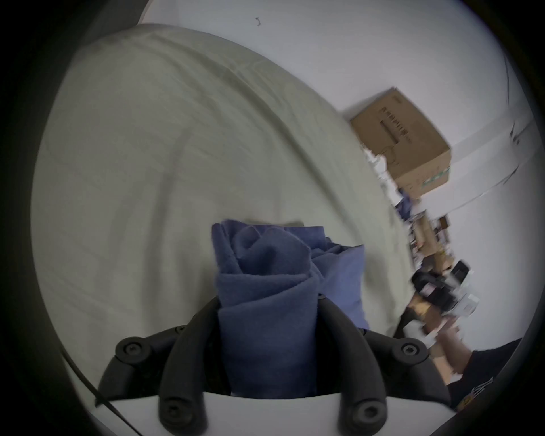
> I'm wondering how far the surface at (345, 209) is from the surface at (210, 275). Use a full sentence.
As the crow flies, the surface at (210, 275) to the surface at (345, 209) is 9.8 inches.
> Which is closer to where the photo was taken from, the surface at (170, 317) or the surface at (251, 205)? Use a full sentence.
Of the surface at (251, 205) and the surface at (170, 317), the one nearer the lens is the surface at (170, 317).
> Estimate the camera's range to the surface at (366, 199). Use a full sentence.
The distance from the camera to the surface at (366, 199) comes out to 15.2 inches.
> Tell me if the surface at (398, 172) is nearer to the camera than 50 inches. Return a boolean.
true
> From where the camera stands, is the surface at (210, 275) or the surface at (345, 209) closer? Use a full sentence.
When the surface at (210, 275) and the surface at (345, 209) are compared by distance to the camera, the closer is the surface at (210, 275).
